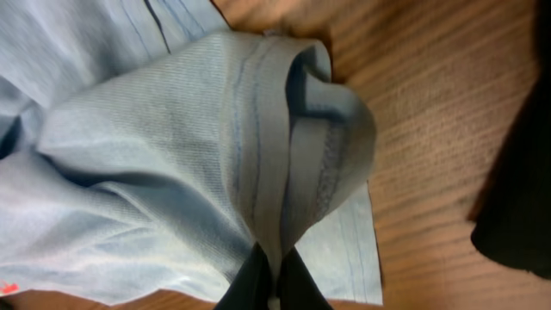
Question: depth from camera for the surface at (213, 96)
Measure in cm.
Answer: Approximately 10.5 cm.

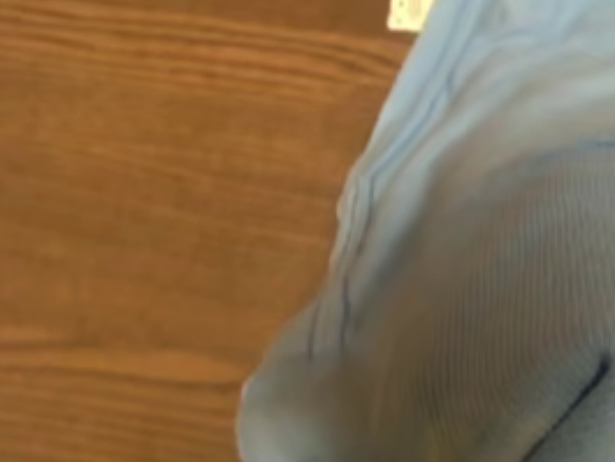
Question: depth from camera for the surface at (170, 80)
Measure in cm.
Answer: Approximately 38.7 cm.

